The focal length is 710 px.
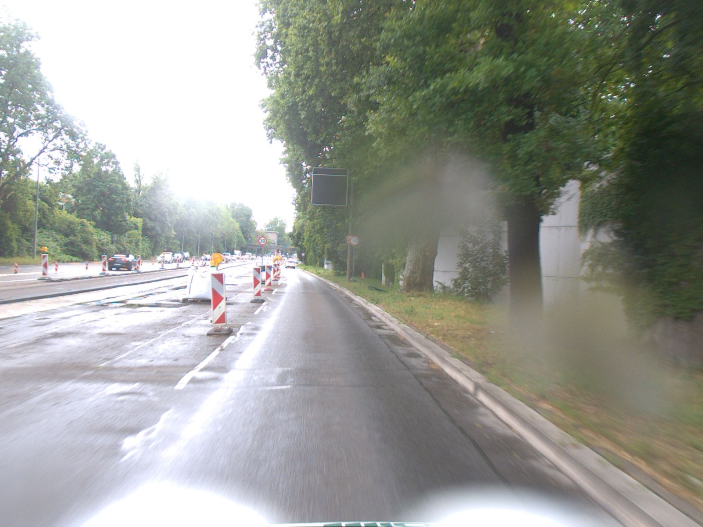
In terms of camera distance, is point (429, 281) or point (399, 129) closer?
point (399, 129)

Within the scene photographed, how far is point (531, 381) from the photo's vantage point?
804 centimetres

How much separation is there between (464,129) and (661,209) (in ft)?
13.6

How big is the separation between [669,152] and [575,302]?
9.53 m

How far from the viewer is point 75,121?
6249 cm

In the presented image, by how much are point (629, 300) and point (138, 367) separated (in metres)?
9.91

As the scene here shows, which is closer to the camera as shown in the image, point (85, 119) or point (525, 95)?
point (525, 95)

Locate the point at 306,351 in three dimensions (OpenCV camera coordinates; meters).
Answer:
(-0.75, 1.40, 11.92)

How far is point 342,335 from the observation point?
14657mm

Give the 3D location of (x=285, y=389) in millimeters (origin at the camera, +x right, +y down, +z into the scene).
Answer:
(-782, 1428, 8406)

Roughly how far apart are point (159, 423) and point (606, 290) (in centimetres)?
1364

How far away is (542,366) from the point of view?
9.26 meters

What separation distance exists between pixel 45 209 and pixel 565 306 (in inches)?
2657

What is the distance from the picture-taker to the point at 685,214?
13011 mm

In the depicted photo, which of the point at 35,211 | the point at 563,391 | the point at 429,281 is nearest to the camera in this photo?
the point at 563,391

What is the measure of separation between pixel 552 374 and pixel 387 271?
3607 cm

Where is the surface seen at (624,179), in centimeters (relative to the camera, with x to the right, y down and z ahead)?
(557, -164, 1456)

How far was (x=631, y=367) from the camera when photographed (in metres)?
10.2

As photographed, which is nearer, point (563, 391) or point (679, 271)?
point (563, 391)

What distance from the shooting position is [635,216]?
14.5 metres

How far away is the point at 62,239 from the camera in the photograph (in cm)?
7680

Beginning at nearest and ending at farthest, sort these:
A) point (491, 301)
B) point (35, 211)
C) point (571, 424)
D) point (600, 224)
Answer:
point (571, 424)
point (600, 224)
point (491, 301)
point (35, 211)

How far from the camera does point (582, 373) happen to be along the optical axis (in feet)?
27.0
